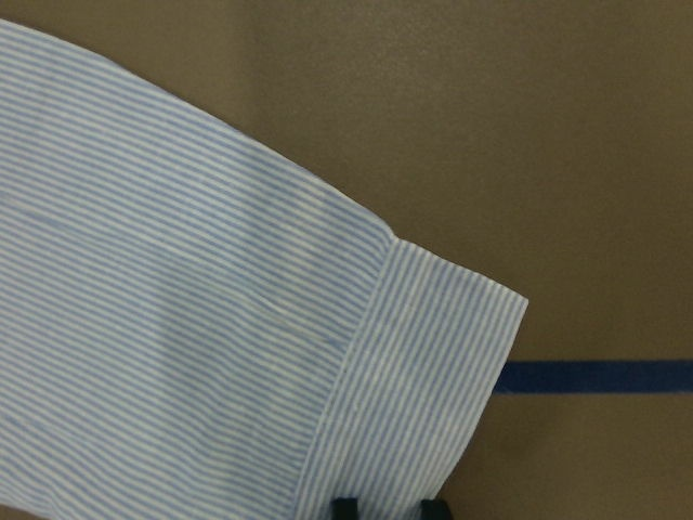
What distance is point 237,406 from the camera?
0.15 meters

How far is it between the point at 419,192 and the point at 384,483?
8.6cm

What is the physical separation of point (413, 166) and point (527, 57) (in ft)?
0.15

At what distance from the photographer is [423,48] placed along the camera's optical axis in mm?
148

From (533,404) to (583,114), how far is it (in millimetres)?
87

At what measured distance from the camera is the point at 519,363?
0.15 metres

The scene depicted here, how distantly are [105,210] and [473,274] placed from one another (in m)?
0.11

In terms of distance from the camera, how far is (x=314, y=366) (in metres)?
0.15

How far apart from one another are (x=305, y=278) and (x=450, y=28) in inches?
3.36

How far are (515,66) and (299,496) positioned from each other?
14.2 centimetres

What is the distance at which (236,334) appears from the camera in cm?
15.3

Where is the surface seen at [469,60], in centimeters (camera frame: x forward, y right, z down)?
(14.7, 3.6, -5.8)

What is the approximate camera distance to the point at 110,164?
0.506ft

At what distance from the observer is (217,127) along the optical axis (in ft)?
0.50

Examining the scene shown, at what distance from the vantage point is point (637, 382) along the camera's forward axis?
147 mm

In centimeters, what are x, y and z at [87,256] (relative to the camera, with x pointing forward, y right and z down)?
(15.6, -8.1, -0.1)

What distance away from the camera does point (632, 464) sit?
148 mm

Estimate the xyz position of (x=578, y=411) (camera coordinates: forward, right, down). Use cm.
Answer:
(14.8, 6.9, 4.5)
